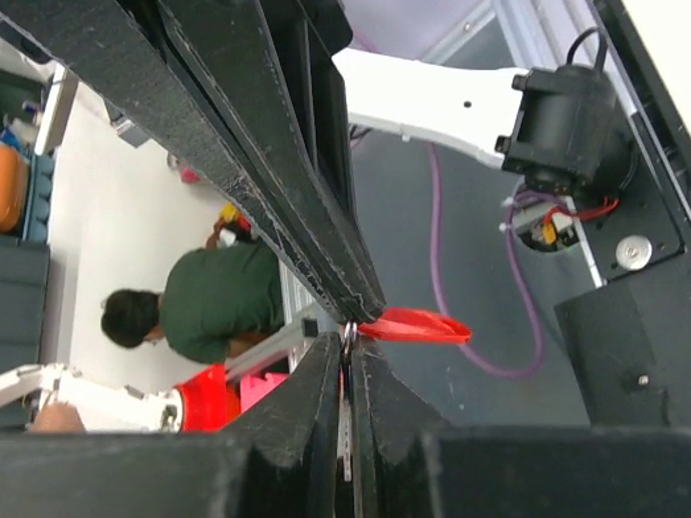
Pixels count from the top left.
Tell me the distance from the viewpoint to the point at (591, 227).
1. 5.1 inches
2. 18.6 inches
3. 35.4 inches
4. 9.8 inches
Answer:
2
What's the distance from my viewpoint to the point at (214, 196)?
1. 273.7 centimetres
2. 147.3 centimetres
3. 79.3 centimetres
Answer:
1
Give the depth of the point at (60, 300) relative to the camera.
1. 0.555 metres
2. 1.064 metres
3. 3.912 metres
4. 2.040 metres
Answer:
4
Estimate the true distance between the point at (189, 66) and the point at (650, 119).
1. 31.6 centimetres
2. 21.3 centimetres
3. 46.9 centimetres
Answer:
3
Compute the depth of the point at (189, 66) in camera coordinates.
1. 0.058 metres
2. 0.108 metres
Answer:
2
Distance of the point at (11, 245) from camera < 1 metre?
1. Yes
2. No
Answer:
2
